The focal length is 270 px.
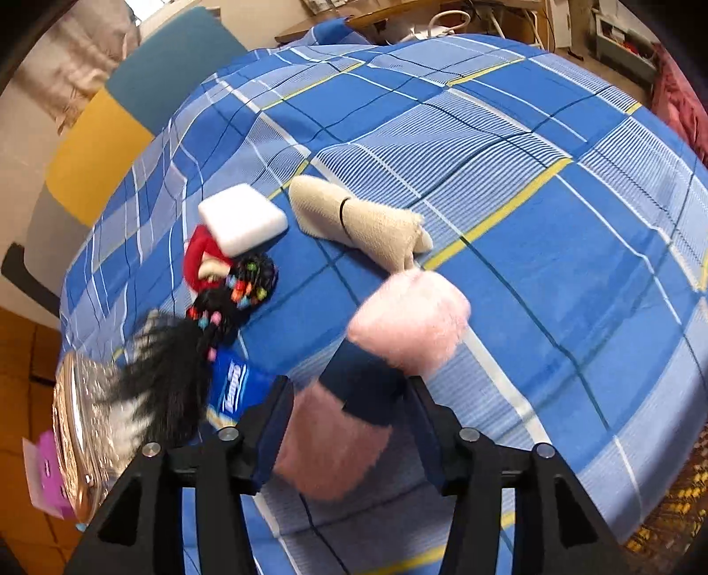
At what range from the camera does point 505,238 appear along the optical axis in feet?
0.48

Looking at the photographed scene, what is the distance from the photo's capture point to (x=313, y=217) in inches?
7.30

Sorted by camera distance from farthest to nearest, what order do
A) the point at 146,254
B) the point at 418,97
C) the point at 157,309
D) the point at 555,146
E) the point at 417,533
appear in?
the point at 146,254
the point at 157,309
the point at 418,97
the point at 555,146
the point at 417,533

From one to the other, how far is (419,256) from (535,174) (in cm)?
11.6

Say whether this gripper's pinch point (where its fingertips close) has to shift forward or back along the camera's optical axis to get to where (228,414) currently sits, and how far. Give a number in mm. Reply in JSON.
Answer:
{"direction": "forward", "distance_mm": 26}

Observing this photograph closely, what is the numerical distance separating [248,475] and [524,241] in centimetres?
18.3

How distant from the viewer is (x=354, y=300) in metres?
0.18

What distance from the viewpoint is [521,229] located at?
0.474 ft

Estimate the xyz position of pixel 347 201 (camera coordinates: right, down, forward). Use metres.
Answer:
(0.000, -0.064, 0.153)

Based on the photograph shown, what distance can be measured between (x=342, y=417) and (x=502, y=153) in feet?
0.71

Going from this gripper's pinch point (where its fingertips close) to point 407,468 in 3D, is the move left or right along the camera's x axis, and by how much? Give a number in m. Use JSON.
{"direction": "right", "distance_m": 0.031}

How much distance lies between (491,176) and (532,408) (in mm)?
158

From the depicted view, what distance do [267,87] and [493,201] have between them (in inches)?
14.60

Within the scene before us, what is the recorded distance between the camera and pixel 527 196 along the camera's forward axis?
0.15 m

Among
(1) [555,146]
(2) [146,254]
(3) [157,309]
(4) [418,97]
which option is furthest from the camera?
(2) [146,254]

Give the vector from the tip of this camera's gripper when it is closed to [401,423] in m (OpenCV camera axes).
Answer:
(0.028, 0.027, 0.008)

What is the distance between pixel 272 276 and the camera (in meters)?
0.20

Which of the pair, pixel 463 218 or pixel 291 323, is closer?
pixel 463 218

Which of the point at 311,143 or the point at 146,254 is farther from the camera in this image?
the point at 146,254

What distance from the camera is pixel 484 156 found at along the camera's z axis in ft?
0.55

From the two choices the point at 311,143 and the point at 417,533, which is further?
the point at 311,143

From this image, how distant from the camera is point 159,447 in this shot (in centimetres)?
6.3

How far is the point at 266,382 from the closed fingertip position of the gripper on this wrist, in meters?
0.06

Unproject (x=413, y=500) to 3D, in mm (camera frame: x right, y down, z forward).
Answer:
(36, 105, 118)

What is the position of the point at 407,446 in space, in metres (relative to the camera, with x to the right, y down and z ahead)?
(0.032, 0.075, 0.132)

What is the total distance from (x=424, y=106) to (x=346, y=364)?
0.26 m

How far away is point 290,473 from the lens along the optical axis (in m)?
0.11
